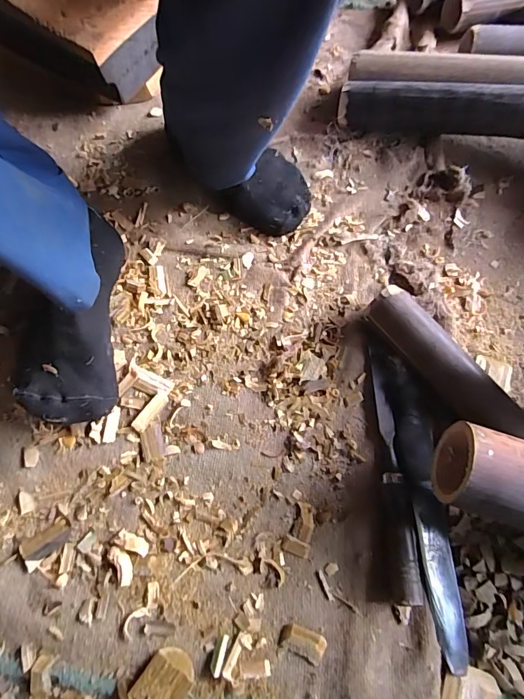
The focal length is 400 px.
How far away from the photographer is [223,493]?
1.316 feet

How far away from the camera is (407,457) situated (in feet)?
1.314

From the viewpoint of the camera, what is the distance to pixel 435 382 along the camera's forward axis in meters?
0.418

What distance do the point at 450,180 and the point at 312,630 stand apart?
545 mm

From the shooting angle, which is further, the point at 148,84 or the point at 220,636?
the point at 148,84

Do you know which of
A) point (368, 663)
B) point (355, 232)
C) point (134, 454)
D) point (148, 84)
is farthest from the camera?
point (148, 84)

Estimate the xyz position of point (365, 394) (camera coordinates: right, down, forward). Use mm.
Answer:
(111, 49, 434)

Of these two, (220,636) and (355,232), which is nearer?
(220,636)

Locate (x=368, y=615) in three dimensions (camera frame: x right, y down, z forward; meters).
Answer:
(0.094, 0.233, 0.355)

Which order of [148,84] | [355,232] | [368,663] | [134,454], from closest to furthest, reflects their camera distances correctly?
1. [368,663]
2. [134,454]
3. [355,232]
4. [148,84]

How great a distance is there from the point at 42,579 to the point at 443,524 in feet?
1.234

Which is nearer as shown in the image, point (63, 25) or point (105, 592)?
point (105, 592)

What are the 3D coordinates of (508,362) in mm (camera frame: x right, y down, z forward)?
(282, 15, 461)

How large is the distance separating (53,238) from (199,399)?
208mm

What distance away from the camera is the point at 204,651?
13.68 inches

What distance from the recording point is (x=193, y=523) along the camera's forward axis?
0.388 meters

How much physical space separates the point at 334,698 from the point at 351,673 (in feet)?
0.075

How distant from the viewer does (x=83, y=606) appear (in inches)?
14.00

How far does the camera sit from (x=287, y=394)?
1.428 feet

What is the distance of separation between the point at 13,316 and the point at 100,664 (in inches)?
14.02

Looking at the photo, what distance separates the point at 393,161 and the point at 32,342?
51.2cm

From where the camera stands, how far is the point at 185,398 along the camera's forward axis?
17.09 inches

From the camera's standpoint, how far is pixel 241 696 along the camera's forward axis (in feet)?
1.092
